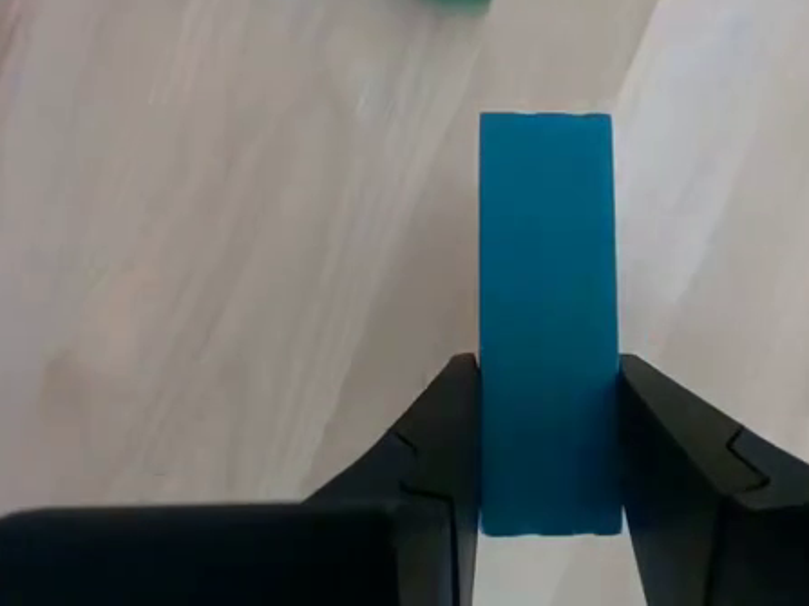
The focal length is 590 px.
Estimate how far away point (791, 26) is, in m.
0.191
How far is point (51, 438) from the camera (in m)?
0.194
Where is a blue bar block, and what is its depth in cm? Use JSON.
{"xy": [551, 496], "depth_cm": 9.6}
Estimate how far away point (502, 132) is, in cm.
10.5
